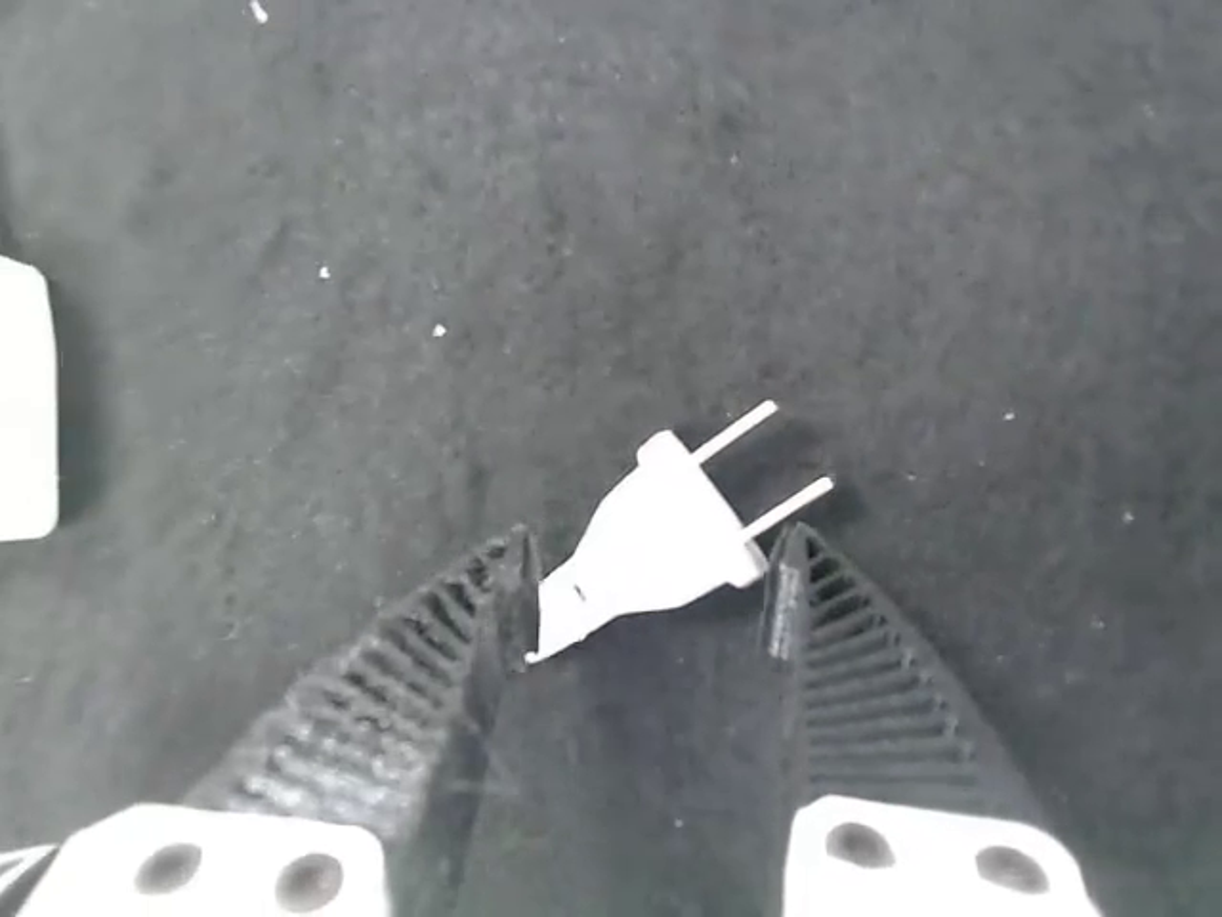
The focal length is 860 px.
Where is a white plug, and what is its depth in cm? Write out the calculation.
Pixel: (663, 543)
Opposite edges: (637, 450), (690, 600)
Size in the image = √((690 − 637)² + (600 − 450)²) = 159 px
Real size ≈ 2.3 cm
Depth = focal length × real size ÷ size in the image = 860 × 2.3 ÷ 159 = 12.4 cm
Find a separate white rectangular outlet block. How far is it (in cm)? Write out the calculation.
Pixel: (31, 444)
Opposite edges: (29, 268), (29, 539)
Size in the image = 539 − 268 = 271 px
Real size ≈ 4.7 cm
Depth = focal length × real size ÷ size in the image = 860 × 4.7 ÷ 271 = 14.9 cm
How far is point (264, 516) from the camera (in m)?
0.147
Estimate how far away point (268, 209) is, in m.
0.145
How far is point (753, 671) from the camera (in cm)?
12.8
